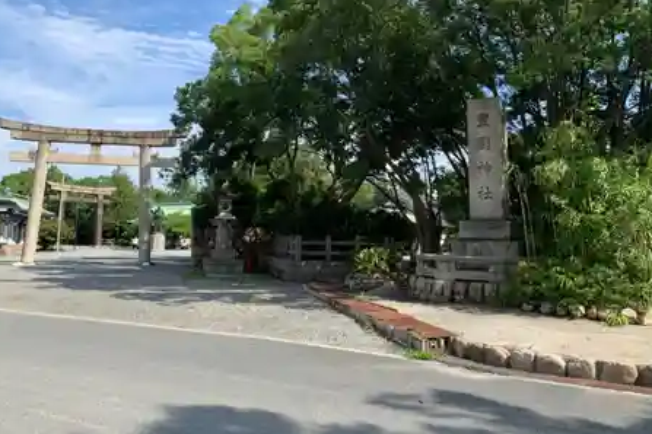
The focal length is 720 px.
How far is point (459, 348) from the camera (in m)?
8.062
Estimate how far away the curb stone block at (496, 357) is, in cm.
744.5
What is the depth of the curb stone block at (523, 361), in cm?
722.7
